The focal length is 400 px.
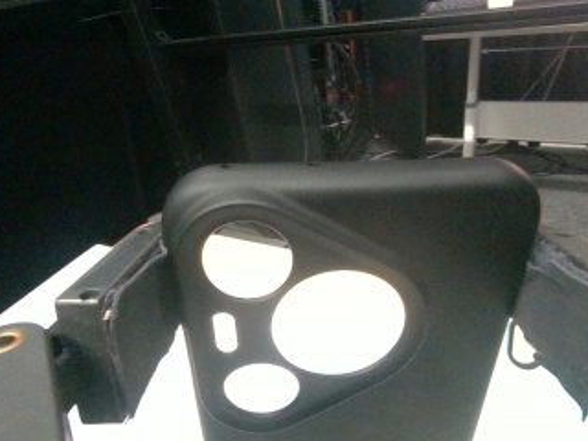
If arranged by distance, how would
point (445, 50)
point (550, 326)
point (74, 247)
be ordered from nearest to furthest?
1. point (550, 326)
2. point (74, 247)
3. point (445, 50)

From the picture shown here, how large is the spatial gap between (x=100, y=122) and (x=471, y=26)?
43.23 inches

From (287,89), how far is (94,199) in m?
0.74

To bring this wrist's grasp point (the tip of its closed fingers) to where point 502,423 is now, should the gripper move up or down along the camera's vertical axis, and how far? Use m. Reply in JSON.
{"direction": "down", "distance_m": 0.150}

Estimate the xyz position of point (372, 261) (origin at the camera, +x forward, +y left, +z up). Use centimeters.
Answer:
(8.3, -1.6, -0.9)

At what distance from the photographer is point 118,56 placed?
1.30 metres

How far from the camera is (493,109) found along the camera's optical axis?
1451mm

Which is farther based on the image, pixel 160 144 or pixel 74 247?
pixel 160 144

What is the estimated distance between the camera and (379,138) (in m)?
2.13

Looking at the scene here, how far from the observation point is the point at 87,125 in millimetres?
1244

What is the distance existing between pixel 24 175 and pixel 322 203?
48.89 inches

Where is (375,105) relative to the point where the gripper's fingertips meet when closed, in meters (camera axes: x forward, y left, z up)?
(1.840, -0.392, 0.574)

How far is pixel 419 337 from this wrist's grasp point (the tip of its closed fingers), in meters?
0.03

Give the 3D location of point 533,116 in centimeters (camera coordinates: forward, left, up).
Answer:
(139.5, -85.8, 37.1)

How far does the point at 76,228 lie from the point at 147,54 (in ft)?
2.01

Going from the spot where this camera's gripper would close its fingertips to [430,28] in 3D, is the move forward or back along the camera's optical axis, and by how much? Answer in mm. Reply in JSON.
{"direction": "forward", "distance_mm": 769}

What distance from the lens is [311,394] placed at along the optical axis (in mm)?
92

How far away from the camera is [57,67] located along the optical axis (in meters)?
1.13

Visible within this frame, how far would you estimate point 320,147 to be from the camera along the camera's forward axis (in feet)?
5.43

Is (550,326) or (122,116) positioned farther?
(122,116)

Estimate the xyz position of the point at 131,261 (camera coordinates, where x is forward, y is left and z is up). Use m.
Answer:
(0.077, 0.031, -0.008)

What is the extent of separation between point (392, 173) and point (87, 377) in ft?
0.22

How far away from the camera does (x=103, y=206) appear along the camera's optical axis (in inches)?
52.83

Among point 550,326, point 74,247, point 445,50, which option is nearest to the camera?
point 550,326

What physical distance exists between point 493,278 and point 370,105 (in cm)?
203.1

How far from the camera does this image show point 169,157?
5.188 ft

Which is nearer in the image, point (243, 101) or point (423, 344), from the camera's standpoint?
point (423, 344)
